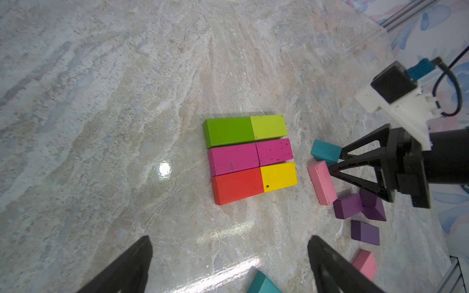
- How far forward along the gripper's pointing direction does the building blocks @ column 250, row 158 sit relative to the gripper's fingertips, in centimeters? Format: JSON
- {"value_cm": 11.1}
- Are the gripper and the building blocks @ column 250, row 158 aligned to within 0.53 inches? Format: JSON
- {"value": false}
